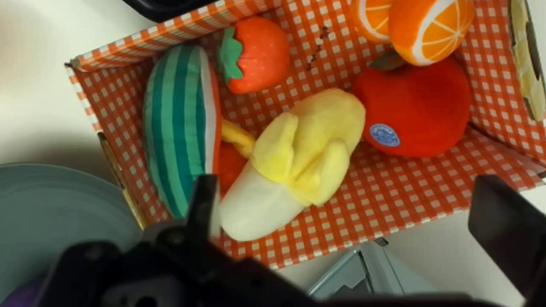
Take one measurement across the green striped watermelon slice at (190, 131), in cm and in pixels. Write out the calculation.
Actual size: about 4.9 cm
Opposite edges: (143, 131), (218, 131)
Apparent size = 218 - 143 = 75 px
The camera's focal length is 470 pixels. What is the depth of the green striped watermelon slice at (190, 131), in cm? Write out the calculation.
Depth = focal length * actual size / apparent size = 470 * 4.9 / 75 = 30.7 cm
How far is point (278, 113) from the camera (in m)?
0.384
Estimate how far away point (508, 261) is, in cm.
13.6
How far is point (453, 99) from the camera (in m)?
0.308
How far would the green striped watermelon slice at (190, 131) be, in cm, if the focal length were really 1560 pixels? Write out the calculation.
Depth = focal length * actual size / apparent size = 1560 * 4.9 / 75 = 101.9 cm
